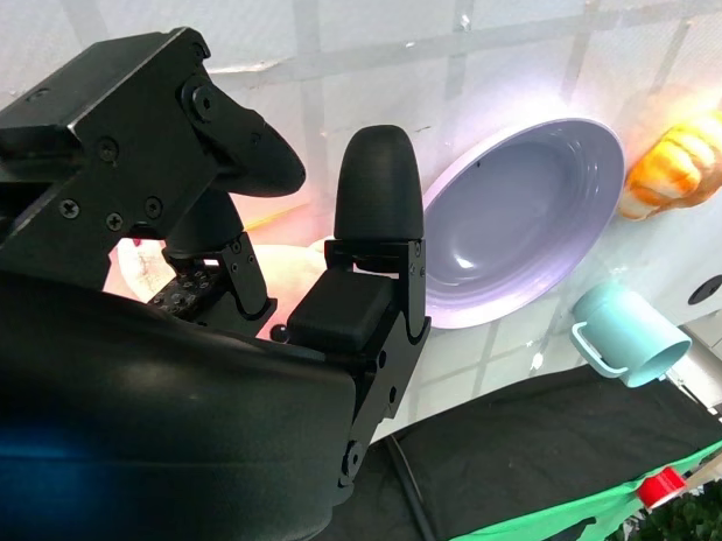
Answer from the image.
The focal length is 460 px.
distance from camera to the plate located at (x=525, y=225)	385 mm
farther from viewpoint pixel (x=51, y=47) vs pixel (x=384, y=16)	pixel (x=384, y=16)
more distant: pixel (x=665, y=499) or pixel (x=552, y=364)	pixel (x=665, y=499)
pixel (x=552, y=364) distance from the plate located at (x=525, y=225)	300 mm
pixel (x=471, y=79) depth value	280 mm
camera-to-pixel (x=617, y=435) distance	876 mm
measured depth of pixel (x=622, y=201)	402 mm
